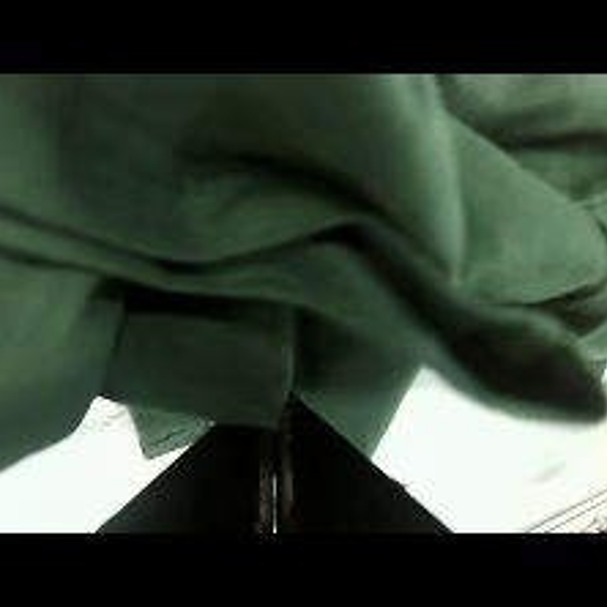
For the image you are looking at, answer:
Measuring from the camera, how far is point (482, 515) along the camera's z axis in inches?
16.68

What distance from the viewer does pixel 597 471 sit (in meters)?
0.541

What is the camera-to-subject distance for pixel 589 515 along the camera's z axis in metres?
0.585

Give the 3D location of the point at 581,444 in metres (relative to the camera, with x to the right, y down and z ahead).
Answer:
(0.202, 0.103, 0.484)

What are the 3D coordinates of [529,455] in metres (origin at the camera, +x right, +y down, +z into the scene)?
(0.145, 0.098, 0.426)

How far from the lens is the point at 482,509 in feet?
1.374

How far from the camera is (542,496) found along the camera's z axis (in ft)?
1.582

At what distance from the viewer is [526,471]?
437mm

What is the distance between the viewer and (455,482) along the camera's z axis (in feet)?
1.224

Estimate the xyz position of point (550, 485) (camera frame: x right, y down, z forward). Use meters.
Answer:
(0.180, 0.133, 0.483)

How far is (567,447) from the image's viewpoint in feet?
1.531

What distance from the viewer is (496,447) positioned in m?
0.386
